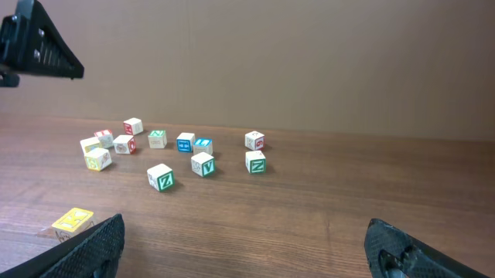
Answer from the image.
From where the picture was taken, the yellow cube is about 276 mm away.
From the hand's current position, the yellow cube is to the left.
